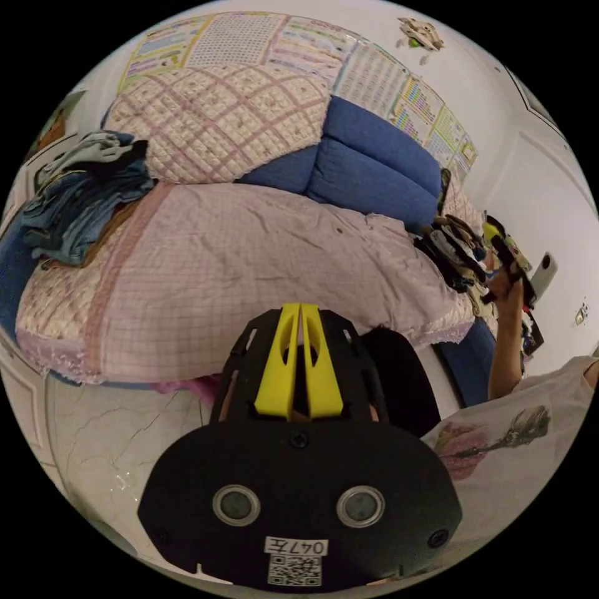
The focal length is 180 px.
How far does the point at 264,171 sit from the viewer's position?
1217mm

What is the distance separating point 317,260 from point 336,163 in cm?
120.1

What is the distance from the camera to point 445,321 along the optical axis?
49.75 inches

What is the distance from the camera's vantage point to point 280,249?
0.915 m

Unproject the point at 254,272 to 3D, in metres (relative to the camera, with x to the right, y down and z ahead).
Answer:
(-0.216, -0.152, 0.762)

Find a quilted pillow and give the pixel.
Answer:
(230,119)

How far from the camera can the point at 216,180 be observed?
1.126 meters

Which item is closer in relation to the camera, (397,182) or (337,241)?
(337,241)

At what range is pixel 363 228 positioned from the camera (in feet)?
4.970

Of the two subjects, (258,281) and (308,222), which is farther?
(308,222)

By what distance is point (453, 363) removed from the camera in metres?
2.010

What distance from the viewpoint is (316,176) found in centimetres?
142.9

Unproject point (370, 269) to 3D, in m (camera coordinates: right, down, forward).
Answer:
(0.444, -0.246, 1.103)

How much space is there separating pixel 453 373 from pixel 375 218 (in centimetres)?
252.2

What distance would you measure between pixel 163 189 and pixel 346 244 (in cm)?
149.8

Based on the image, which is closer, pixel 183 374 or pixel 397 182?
pixel 183 374

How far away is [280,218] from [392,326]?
986 mm

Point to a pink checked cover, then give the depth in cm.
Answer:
(249,261), 79.1 cm

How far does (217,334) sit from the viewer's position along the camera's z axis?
0.564 meters
